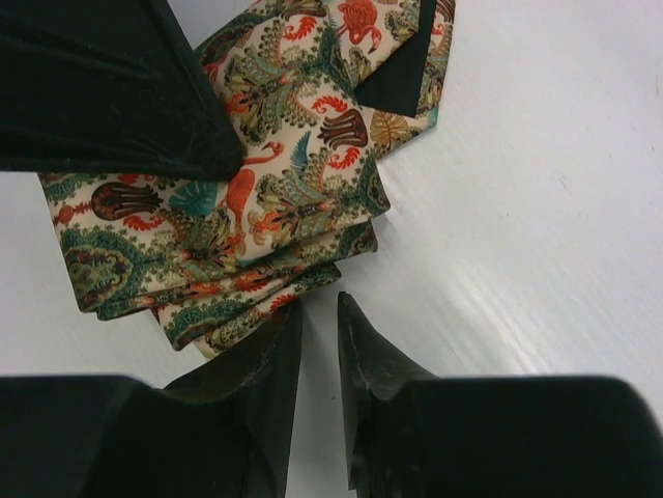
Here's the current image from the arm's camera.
What distance is point <107, 264> from the camera at, in inches? 4.5 in
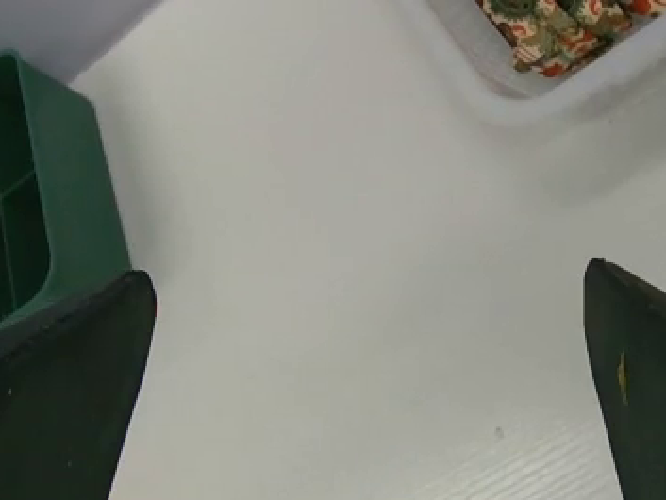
What distance is point <136, 170> from the camera at, in inches? 24.4 in
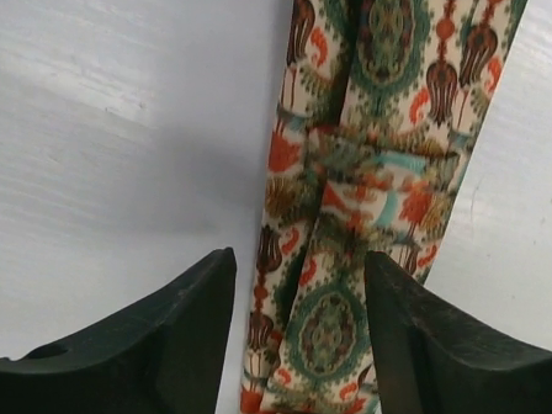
What distance is point <263, 195> from the camera at, in inches? 6.3 in
